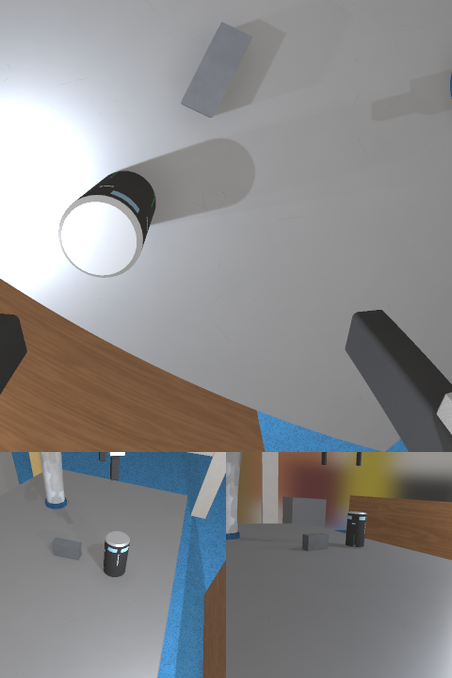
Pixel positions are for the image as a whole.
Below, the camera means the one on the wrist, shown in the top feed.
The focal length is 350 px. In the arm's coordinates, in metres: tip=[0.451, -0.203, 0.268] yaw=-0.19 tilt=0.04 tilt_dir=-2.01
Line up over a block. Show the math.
Block: pixel (216, 70)
Spot straight below the gripper: (186, 181)
Error right in the picture: about 0.026 m
Error up in the picture: about 0.109 m
Picture right, in the arm's axes = (cos(yaw), sin(yaw)) = (cos(-0.19), sin(-0.19)) = (0.982, -0.189)
Picture up, in the arm's axes = (-sin(yaw), cos(yaw)) = (0.189, 0.982)
Move = error right * picture right + error up * picture up = 0.026 * (0.982, -0.189) + 0.109 * (0.189, 0.982) = (0.046, 0.102) m
Target = tip + move = (0.451, -0.203) + (0.046, 0.102) = (0.497, -0.101) m
Distance to move = sqrt(0.046^2 + 0.102^2) = 0.112 m
Already lined up (within 0.02 m)? 0.112 >= 0.02, so no
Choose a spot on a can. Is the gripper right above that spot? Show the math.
Can: pixel (108, 225)
Spot straight below the gripper: (186, 181)
Error right in the picture: about -0.057 m
Error up in the picture: about -0.009 m
Picture right, in the arm's axes = (cos(yaw), sin(yaw)) = (cos(-0.19), sin(-0.19)) = (0.982, -0.189)
Picture up, in the arm's axes = (-sin(yaw), cos(yaw)) = (0.189, 0.982)
Move = error right * picture right + error up * picture up = -0.057 * (0.982, -0.189) + (-0.009) * (0.189, 0.982) = (-0.058, 0.002) m
Target = tip + move = (0.451, -0.203) + (-0.058, 0.002) = (0.393, -0.201) m
Distance to move = sqrt((-0.058)^2 + 0.002^2) = 0.058 m
Lined up (within 0.02 m)? 0.058 >= 0.02, so no
